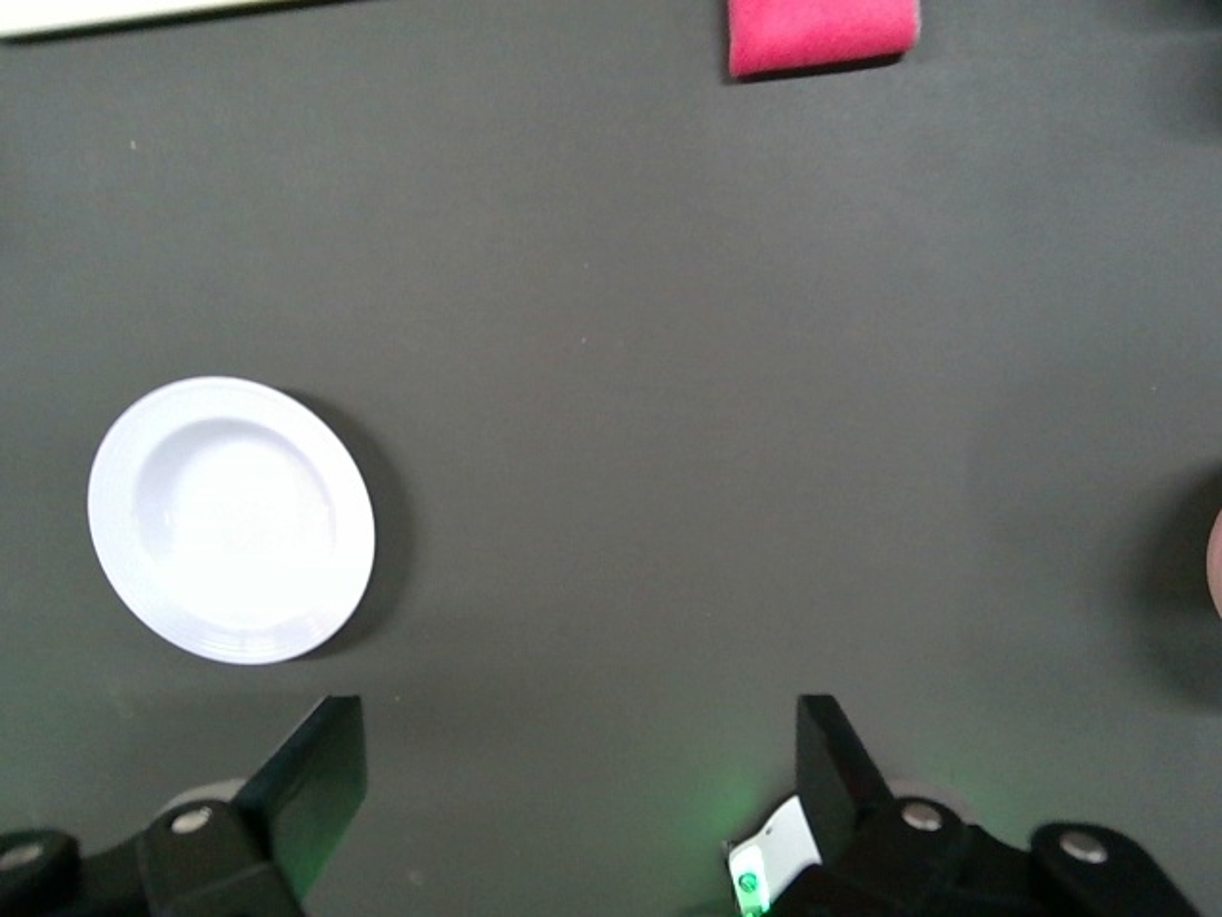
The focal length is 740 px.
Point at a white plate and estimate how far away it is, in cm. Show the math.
Position in the image: (231, 514)
Opposite edges: (125, 413), (339, 628)
Apparent span = sqrt((339 - 125)^2 + (628 - 413)^2) = 303 px
Real span: about 22.0 cm
Depth = focal length * real span / apparent span = 740 * 22.0 / 303 = 53.7 cm
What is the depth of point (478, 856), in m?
0.62
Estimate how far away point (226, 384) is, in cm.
52.3
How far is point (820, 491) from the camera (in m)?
0.55
